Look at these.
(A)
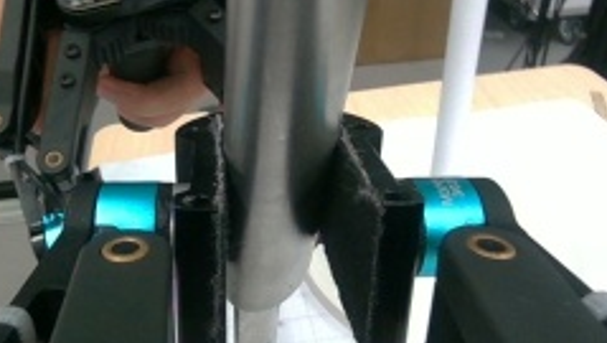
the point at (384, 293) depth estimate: 8.2 cm
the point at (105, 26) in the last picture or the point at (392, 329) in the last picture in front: The point at (392, 329) in the last picture
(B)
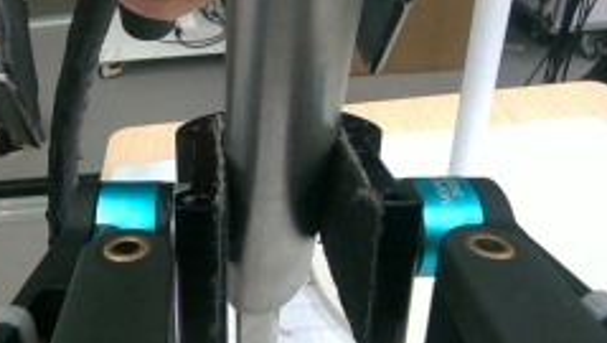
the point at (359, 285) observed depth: 8.5 cm
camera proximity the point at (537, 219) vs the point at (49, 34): The point at (537, 219)
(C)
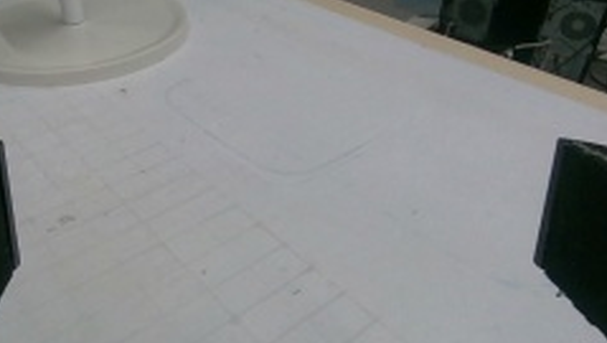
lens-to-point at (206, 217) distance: 29.4 cm
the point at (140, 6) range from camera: 50.7 cm
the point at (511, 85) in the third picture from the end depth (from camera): 67.5 cm
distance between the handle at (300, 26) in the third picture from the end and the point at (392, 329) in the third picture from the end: 4.6 cm
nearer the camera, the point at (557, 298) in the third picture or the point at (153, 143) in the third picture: The point at (557, 298) in the third picture
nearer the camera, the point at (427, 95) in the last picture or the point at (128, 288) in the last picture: The point at (128, 288) in the last picture
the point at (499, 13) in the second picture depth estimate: 32.3 cm
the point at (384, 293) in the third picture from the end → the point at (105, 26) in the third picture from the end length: 13.7 cm
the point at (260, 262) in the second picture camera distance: 10.2 cm
